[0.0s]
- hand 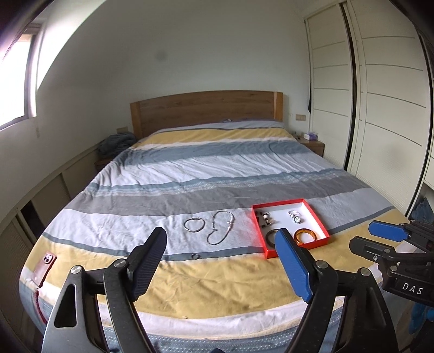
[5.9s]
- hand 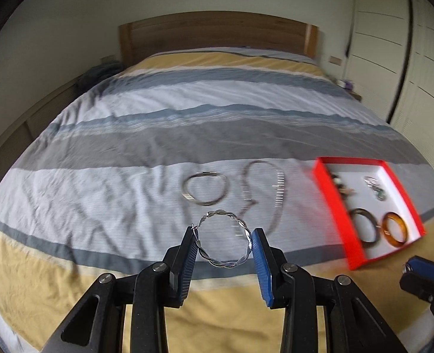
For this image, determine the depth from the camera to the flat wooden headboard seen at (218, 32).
125.3 centimeters
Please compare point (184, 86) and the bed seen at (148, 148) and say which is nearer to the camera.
the bed seen at (148, 148)
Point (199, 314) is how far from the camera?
15.7 centimeters
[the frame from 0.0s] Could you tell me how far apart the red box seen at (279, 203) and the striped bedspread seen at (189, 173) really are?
51.3 centimeters
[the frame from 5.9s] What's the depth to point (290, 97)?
63.3 centimeters
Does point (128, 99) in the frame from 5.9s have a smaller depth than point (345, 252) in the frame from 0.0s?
no
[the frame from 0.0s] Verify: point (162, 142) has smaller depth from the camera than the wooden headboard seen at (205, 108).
yes
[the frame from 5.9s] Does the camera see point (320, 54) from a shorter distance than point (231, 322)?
no
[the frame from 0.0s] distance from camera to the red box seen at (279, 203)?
57.9 centimeters
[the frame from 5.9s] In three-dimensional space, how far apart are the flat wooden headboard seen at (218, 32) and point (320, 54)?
108.2 centimeters
